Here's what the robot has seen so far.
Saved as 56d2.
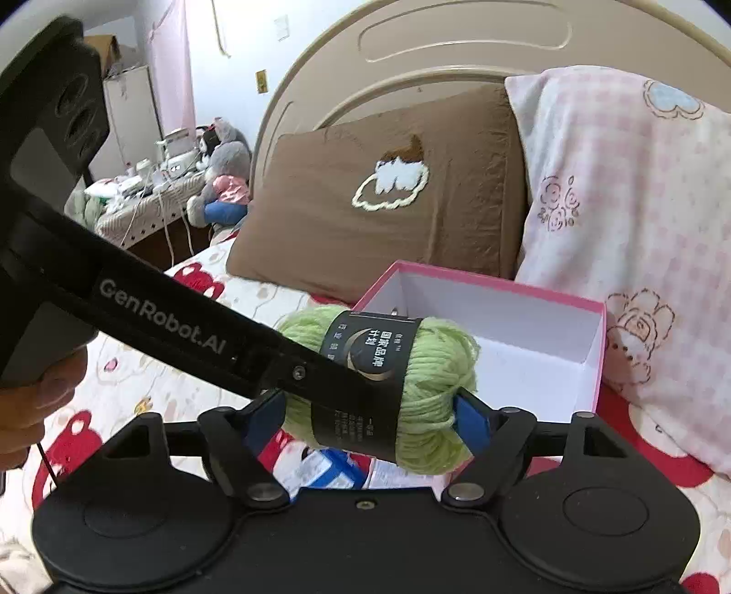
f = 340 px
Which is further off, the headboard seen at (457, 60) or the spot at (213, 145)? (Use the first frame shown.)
spot at (213, 145)
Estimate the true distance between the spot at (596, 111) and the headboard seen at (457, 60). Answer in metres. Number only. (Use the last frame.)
0.262
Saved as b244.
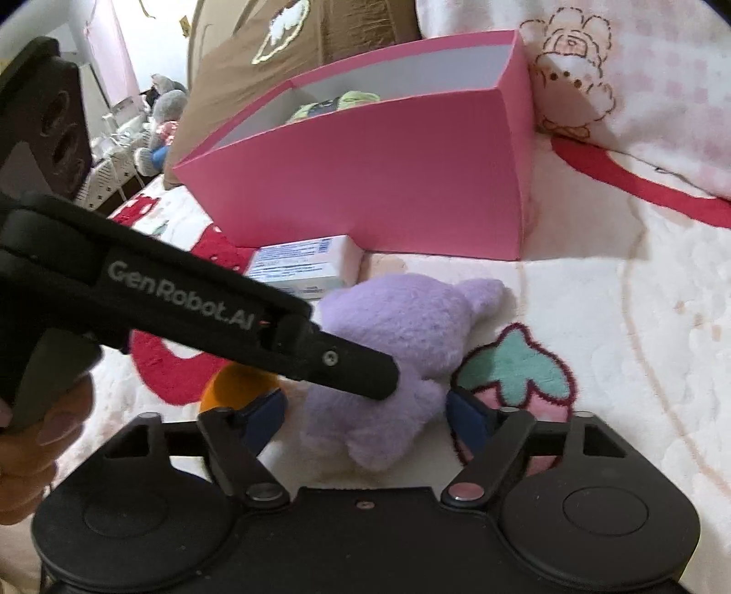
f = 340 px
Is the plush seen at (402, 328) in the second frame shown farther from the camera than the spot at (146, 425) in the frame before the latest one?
Yes.
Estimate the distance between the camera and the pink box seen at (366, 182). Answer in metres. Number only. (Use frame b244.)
0.193
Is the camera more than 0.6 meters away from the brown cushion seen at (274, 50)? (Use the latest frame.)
No.
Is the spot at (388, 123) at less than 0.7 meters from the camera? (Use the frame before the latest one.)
Yes.
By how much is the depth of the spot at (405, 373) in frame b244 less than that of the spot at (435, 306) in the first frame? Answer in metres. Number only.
0.337
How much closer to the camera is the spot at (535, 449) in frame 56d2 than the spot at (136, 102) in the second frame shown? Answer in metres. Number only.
1.045
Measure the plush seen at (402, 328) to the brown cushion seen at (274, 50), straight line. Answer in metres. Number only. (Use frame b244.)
0.495
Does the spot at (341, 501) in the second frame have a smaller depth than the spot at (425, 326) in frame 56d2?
Yes.
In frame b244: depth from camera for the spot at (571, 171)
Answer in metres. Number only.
0.222
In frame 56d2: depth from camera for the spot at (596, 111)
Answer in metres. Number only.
0.253
